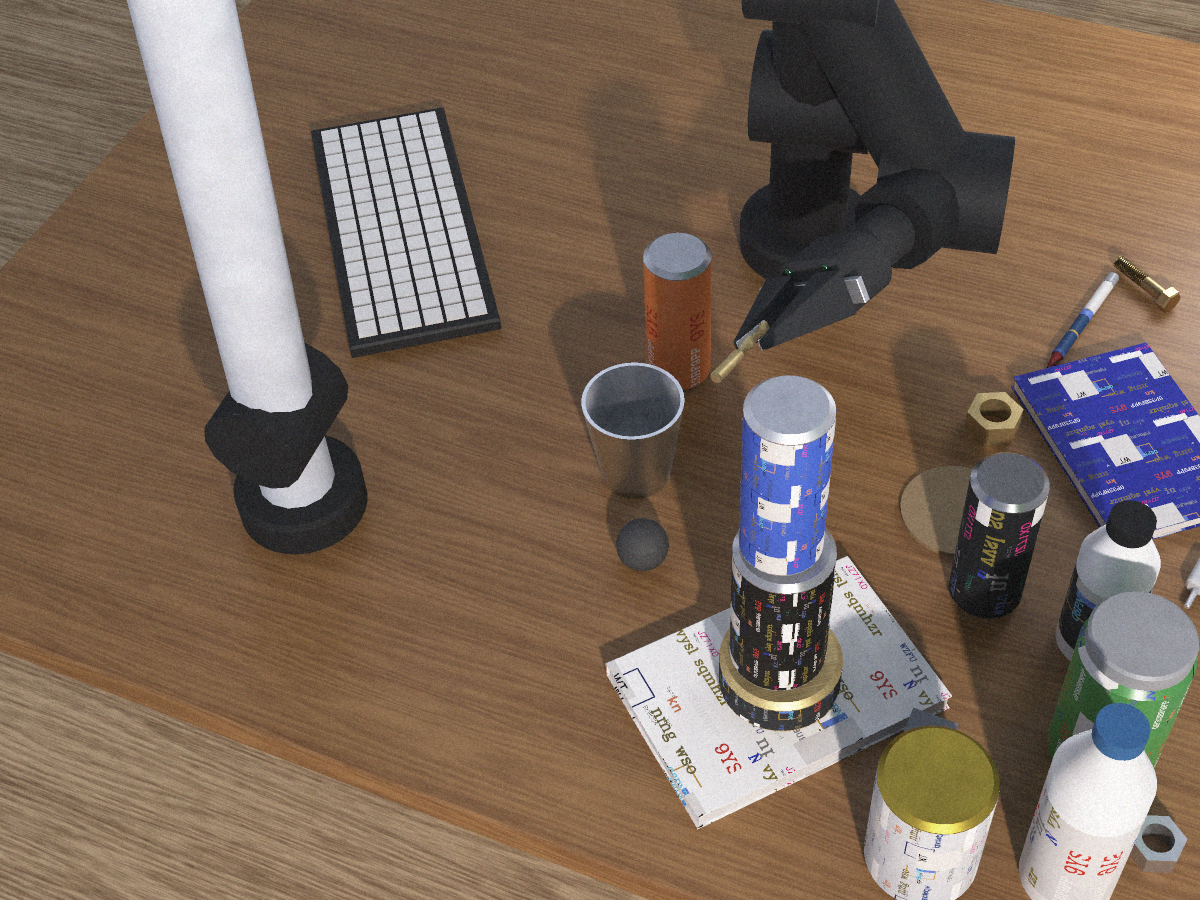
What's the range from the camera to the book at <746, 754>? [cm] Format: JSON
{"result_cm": 112}
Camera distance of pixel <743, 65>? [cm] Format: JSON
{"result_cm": 164}
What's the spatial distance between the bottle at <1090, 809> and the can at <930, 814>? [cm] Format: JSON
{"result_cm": 9}
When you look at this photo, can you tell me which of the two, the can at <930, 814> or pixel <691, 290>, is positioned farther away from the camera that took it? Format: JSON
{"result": "pixel <691, 290>"}
